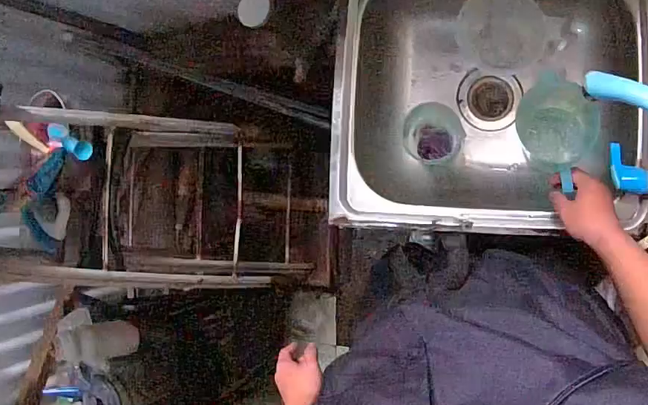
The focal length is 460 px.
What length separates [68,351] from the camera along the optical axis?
3.280 feet

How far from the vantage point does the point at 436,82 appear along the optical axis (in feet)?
2.45

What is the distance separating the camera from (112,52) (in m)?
1.28

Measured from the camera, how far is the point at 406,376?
0.29m

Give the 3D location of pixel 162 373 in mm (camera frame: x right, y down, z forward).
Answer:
(-385, 383, 950)

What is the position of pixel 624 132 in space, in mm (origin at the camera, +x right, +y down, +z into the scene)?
(424, -99, 545)

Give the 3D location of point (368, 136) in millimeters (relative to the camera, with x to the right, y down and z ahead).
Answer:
(78, -118, 810)

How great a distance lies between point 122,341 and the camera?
0.99 meters

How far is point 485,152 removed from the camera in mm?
729

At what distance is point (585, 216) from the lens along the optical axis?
49.0cm

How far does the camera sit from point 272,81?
126.1 cm

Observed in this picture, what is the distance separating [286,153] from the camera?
1.33m
